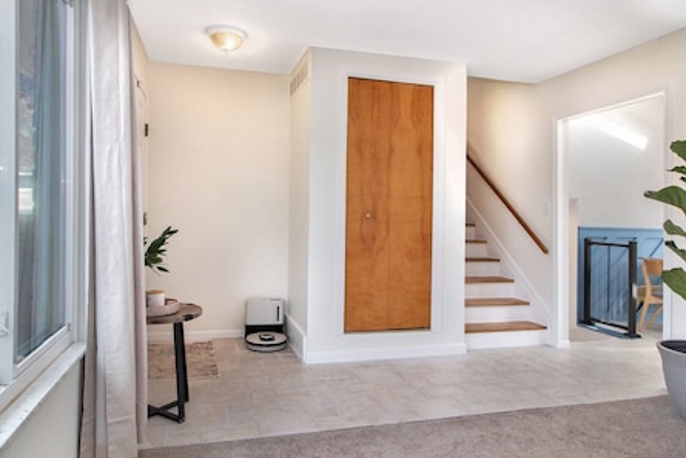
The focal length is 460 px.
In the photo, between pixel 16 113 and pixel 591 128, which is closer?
pixel 16 113

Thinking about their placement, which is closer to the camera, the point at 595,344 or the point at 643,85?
the point at 643,85

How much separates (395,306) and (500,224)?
71.8 inches

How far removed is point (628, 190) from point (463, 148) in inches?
123

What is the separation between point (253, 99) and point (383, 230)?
174cm

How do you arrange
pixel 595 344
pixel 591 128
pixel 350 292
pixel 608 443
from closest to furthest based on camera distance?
1. pixel 608 443
2. pixel 350 292
3. pixel 595 344
4. pixel 591 128

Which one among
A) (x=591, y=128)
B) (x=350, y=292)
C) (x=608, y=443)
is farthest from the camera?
(x=591, y=128)

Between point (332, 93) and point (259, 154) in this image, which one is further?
point (259, 154)

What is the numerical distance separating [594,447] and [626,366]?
167cm

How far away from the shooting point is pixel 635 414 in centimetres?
274

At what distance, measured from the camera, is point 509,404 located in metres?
2.82

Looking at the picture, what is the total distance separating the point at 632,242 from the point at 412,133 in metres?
3.08

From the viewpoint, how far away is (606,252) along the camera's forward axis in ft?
19.1

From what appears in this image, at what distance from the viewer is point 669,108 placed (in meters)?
3.20

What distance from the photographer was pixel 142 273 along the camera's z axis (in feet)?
6.53

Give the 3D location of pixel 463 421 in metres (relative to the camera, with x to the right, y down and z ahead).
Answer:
(0.65, 1.04, 2.55)

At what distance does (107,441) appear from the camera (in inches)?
72.9

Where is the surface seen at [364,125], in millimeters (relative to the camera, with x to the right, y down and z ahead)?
(164, -821, 3596)

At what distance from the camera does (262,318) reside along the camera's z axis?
407 centimetres

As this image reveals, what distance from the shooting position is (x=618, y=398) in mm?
2981

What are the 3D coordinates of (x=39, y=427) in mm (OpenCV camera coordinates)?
(-950, 619, 1407)

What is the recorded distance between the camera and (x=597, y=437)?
7.97ft

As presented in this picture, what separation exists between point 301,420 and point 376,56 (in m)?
2.71
